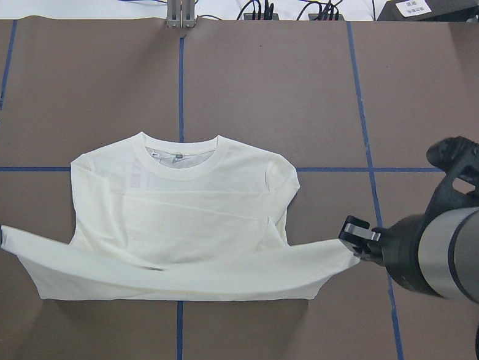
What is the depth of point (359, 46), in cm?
102.1
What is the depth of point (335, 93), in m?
0.976
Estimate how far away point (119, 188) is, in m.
0.877
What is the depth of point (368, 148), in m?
0.924
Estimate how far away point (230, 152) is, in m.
0.906
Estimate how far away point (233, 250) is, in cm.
82.7
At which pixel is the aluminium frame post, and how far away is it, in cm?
(180, 14), 99.1 cm
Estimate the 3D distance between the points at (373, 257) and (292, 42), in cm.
73.6
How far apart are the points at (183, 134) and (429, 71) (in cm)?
59.0
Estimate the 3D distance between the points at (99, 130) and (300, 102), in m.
0.451
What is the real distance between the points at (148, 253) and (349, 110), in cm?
54.9
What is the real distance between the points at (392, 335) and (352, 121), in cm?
45.3
